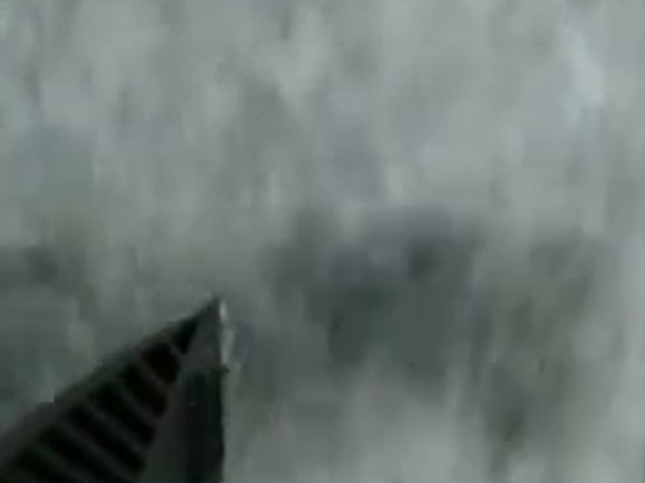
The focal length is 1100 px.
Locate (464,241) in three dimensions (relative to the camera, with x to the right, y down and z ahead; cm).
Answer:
(1.9, 0.0, 14.5)

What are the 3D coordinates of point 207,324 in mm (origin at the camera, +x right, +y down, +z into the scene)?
(-13, 9, 123)

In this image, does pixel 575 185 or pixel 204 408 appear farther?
pixel 575 185

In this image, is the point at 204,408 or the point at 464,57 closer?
the point at 204,408

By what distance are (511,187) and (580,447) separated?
0.034 m

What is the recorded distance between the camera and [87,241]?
0.462 ft

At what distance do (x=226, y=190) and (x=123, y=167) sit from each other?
1.4cm

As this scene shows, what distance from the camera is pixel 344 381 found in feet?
0.463

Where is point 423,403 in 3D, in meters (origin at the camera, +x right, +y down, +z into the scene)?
(0.013, 0.020, 0.142)

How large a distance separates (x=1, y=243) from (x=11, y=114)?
17 millimetres

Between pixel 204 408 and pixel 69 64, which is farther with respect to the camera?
pixel 69 64

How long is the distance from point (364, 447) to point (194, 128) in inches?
1.81

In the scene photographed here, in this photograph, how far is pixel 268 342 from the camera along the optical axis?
14.1cm

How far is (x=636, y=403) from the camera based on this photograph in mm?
144

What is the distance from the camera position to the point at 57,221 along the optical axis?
0.141 meters

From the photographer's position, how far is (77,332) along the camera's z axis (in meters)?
0.139

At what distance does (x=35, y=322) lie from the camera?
0.139 meters

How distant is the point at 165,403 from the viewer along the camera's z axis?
0.112 metres

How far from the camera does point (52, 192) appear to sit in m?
0.141
